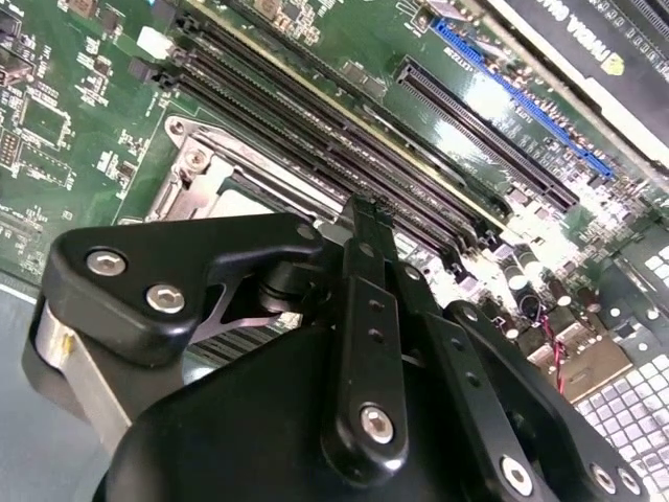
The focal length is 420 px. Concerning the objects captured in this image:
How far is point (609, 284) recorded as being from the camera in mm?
193

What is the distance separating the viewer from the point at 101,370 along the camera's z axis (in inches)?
2.63

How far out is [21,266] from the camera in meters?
0.20

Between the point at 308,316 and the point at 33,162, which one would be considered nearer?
the point at 308,316

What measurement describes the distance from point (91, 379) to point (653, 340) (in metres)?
0.21

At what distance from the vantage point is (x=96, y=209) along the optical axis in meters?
0.18

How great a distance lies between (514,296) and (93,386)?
0.19 m

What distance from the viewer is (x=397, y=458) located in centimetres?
5.9

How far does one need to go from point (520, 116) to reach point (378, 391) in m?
0.13

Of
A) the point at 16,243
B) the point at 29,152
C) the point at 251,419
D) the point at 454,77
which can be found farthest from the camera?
the point at 16,243

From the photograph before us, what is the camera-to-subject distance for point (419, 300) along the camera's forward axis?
4.34 inches

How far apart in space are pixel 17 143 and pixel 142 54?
0.229 ft

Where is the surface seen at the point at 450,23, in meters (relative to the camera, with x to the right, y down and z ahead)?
(0.034, -0.065, 0.118)

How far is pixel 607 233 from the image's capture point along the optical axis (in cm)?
18.3

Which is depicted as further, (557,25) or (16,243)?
(16,243)

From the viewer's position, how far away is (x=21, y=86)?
15.6cm

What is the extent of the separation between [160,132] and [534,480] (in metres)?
0.16

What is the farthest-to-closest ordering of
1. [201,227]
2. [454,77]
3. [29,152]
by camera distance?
[29,152], [454,77], [201,227]

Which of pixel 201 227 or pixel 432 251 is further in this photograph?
pixel 432 251

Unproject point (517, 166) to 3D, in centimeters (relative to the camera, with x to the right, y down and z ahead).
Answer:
(7.1, -3.1, 15.8)

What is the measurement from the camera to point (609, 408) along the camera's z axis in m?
0.18

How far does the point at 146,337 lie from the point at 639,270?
0.20 m

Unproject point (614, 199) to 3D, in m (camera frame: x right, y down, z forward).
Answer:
(0.119, -0.021, 0.174)
